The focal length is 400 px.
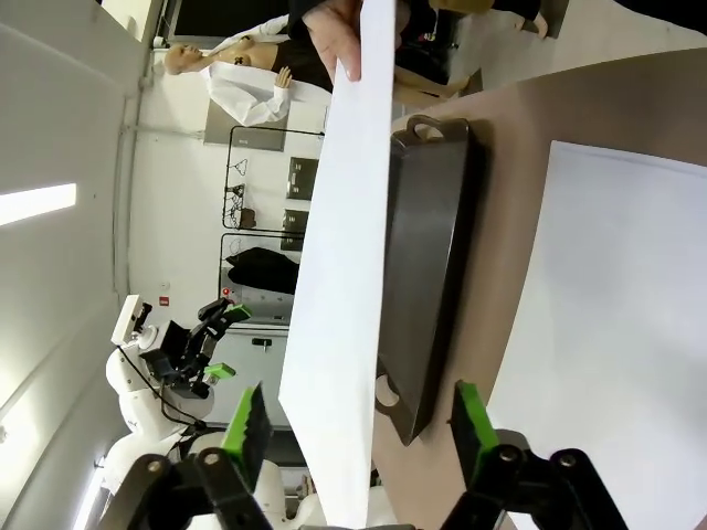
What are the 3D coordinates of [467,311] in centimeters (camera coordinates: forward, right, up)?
(40.6, 11.8, -3.7)

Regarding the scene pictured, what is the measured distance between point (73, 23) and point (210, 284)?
3.012 meters

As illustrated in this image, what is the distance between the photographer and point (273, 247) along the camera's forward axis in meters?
4.204

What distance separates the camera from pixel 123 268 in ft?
12.365

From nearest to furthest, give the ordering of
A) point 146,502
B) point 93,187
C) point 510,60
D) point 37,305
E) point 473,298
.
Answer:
point 146,502
point 473,298
point 510,60
point 37,305
point 93,187

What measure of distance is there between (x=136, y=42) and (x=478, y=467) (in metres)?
4.390

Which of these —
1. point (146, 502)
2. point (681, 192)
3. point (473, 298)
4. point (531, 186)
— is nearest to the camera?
point (146, 502)

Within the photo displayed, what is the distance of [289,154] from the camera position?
3.959 metres

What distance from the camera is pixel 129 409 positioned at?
555 millimetres

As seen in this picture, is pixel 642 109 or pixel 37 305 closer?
pixel 642 109

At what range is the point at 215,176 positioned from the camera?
3887mm

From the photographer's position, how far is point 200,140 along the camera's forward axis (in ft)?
12.333

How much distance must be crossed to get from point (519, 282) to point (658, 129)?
17.6 cm

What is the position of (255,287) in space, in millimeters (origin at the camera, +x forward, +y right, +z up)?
(4158, -1060, -113)

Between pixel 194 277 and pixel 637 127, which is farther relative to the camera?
pixel 194 277

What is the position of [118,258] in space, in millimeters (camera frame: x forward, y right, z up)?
(3629, -2447, 187)

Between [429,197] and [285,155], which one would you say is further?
[285,155]

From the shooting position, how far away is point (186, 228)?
3.970 metres

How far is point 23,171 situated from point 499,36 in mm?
2919

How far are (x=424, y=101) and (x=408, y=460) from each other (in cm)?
192.8

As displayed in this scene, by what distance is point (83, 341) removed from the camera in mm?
2921

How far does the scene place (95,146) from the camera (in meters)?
2.821

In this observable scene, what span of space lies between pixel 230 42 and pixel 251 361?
12.017ft
